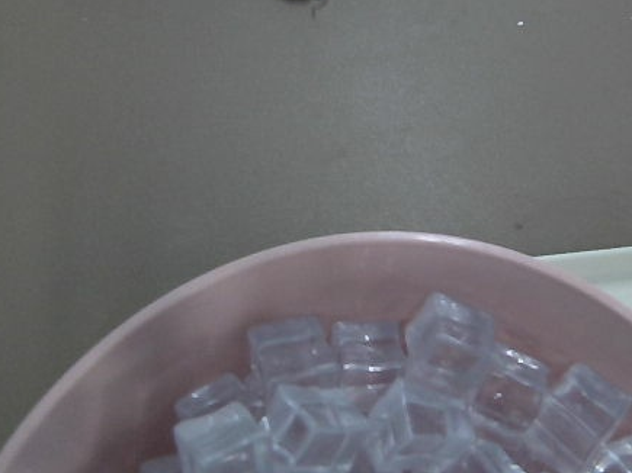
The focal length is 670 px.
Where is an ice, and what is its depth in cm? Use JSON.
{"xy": [583, 409], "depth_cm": 19.9}
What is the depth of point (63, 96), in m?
0.323
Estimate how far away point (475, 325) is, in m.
0.206
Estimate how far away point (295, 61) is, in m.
0.341
